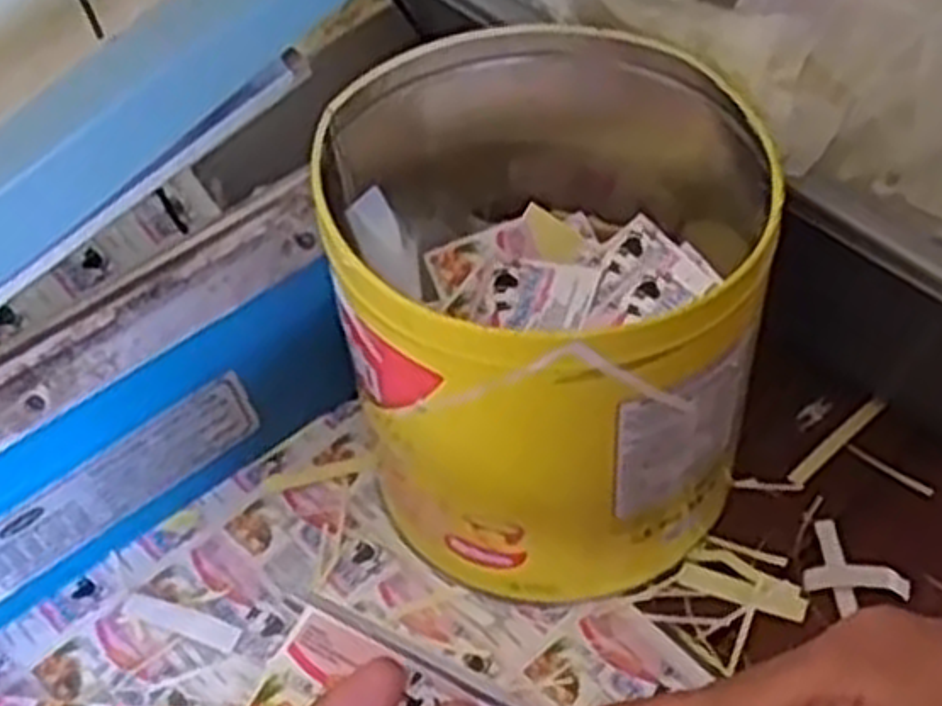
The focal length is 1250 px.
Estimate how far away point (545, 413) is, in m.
0.397
